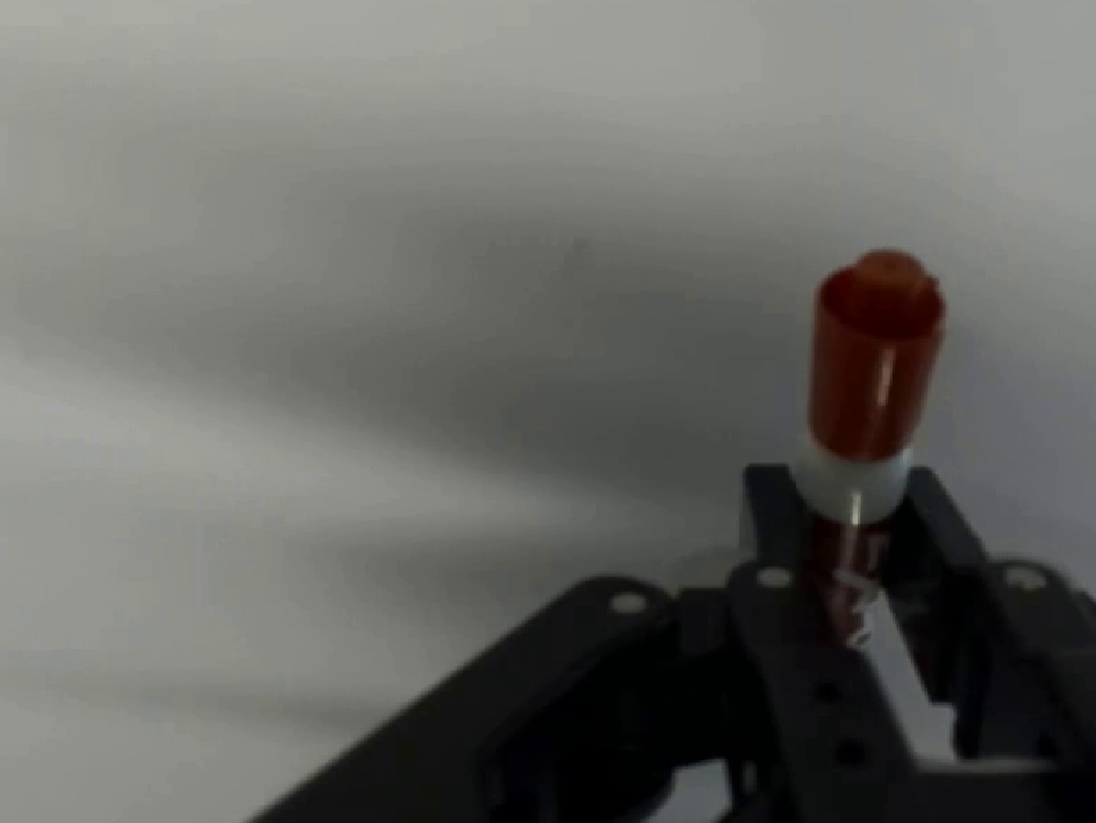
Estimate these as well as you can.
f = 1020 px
How long is the red-orange cap located at x=878, y=306 in actual size? Tell me briefly. Answer: Along its longest axis, the red-orange cap located at x=878, y=306 measures 3.0 centimeters.
How wide do my fingers need to spread to hold the red-orange cap located at x=878, y=306? Tell me briefly. Answer: The red-orange cap located at x=878, y=306 is approximately 1.6 centimeters in width.
Along the viewing direction, how far away is the red-orange cap located at x=878, y=306? Tell me briefly. Answer: The red-orange cap located at x=878, y=306 is at a depth of 13.5 centimeters.
